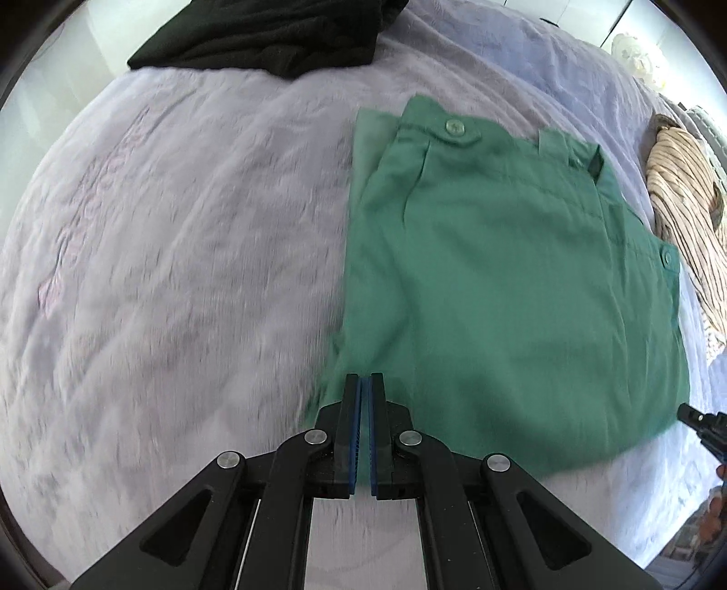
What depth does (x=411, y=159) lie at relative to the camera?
18.9cm

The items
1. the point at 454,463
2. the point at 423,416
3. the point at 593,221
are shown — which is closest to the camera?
the point at 454,463

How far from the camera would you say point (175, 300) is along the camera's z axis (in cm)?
16.3

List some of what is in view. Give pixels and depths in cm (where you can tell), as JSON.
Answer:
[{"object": "folded green garment", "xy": [513, 290], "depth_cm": 17.8}, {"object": "striped cream fabric", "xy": [682, 204]}, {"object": "lilac blanket", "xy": [181, 253], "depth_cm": 17.2}]

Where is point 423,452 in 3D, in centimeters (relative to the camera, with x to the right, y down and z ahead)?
(1.7, 4.2, 7.2)

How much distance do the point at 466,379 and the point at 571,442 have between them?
4.26 inches

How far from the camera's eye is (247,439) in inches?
5.85

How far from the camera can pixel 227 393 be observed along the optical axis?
15.5 centimetres

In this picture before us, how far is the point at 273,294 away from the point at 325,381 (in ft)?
0.212

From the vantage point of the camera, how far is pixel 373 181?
0.181 metres

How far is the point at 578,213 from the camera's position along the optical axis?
200mm

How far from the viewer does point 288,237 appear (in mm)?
185

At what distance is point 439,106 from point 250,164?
171 mm

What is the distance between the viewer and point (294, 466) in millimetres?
66

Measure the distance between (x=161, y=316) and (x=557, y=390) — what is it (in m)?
0.284

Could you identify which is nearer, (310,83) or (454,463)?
(454,463)

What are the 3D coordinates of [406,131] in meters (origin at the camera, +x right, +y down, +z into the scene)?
(0.035, -0.144, 0.195)

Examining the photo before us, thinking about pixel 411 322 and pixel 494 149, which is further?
pixel 494 149
